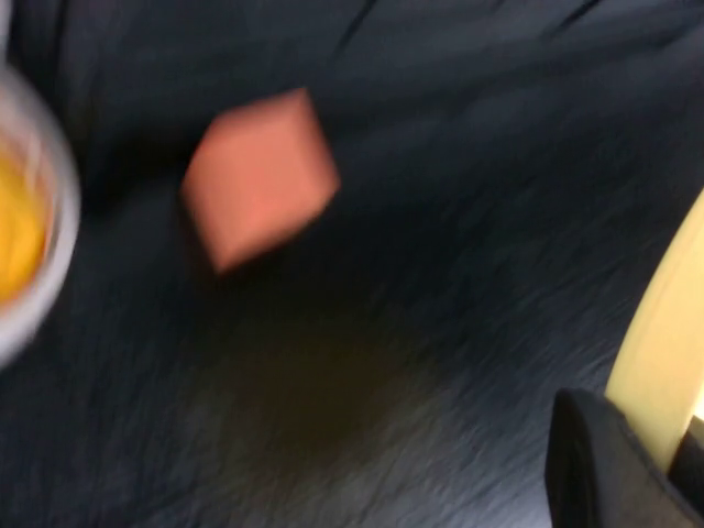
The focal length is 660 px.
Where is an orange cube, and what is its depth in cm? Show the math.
Position in the image: (261, 177)
Opposite edges: (230, 111), (283, 242)
Span in pixels = √((283 - 230)² + (242 - 111)²) = 141 px
Physical span ≈ 6.3 cm
Distance from the camera = focal length · physical span / span in pixels = 660 · 6.3 / 141 = 29.5 cm
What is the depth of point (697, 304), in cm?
9.5
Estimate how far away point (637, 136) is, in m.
0.416
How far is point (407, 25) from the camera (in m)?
0.352
